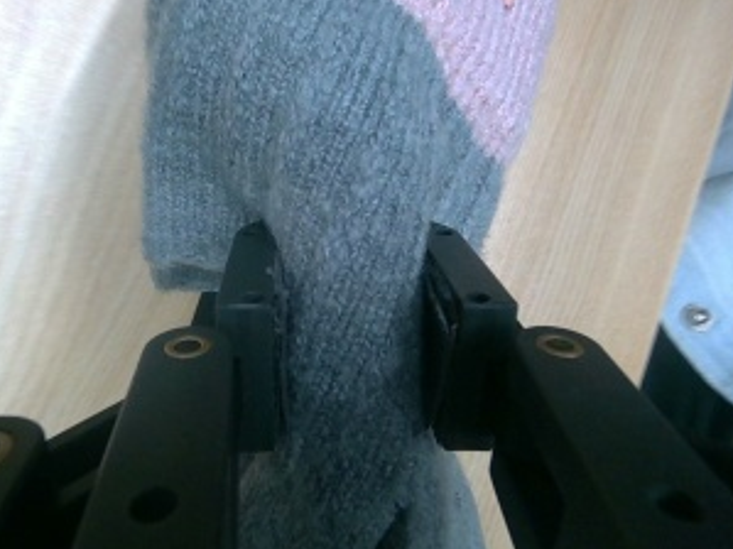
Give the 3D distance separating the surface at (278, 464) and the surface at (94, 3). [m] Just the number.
0.135
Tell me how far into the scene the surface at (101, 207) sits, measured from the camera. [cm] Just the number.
13.9
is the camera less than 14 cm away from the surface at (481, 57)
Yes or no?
yes
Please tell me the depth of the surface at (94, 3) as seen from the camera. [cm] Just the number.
14.1
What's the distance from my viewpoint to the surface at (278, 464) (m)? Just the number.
0.089
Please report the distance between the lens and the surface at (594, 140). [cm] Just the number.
19.3
